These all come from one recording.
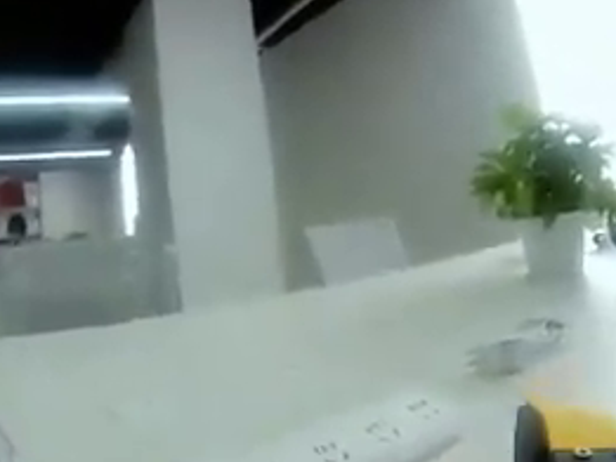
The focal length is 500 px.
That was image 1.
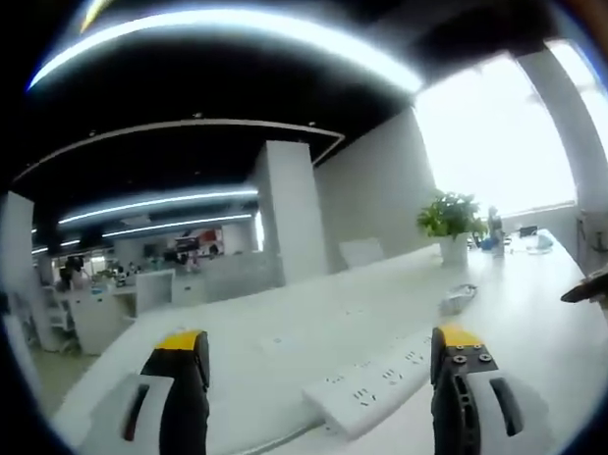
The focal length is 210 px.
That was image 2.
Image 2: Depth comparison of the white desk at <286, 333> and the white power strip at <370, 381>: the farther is the white desk.
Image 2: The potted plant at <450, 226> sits 0.71 m from the camera.
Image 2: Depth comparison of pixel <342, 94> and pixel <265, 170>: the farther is pixel <265, 170>.
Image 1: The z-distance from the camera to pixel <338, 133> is 3.30 m.
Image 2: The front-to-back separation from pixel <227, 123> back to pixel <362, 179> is 0.51 m.
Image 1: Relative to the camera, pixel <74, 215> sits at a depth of 4.35 m.
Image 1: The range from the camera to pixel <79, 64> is 3.79 m.
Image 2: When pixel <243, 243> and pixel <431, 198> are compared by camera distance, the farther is pixel <243, 243>.
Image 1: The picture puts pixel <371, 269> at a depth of 1.65 m.
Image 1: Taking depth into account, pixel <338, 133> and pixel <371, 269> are 1.82 m apart.
